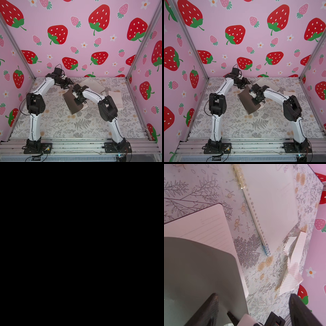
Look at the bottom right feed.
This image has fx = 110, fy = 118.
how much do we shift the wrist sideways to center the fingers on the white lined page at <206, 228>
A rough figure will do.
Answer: 9 cm left
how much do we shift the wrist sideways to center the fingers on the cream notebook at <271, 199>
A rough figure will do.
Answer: 4 cm right
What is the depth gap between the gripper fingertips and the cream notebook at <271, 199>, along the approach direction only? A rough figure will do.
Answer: approximately 23 cm
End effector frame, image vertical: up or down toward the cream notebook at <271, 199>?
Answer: up
